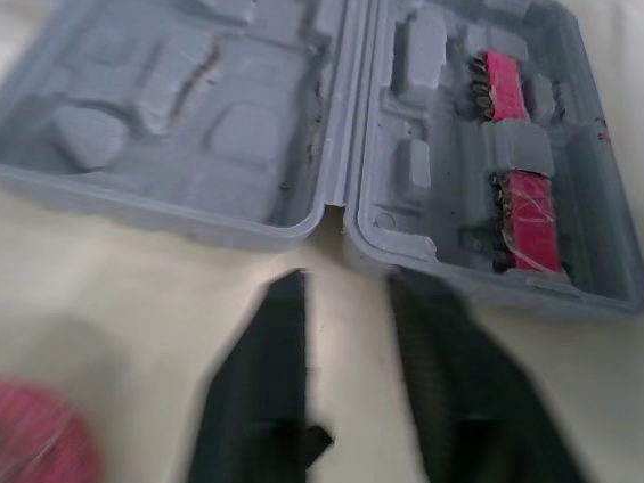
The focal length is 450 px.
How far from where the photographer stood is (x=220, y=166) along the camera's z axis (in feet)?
0.581

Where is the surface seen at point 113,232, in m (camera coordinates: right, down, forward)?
(-0.074, -0.003, 0.157)

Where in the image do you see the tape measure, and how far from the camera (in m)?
(10,447), 0.108 m

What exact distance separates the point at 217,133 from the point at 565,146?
0.163 m

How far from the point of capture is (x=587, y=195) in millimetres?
197

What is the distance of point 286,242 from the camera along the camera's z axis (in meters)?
0.153

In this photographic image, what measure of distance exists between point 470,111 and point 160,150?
0.476ft

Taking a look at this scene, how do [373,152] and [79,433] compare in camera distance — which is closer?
[79,433]

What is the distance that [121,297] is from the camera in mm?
147

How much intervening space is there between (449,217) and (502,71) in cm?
9.6

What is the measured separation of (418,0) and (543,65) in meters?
0.077

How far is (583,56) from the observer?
9.45 inches

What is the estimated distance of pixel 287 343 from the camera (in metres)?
0.070

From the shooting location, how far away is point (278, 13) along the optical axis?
0.227 meters

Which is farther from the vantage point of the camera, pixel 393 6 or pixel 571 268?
pixel 393 6

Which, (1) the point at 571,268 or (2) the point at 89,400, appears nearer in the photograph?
(2) the point at 89,400

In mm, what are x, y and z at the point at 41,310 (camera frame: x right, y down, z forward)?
(-90, 22, 140)

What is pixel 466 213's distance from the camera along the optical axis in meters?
0.187
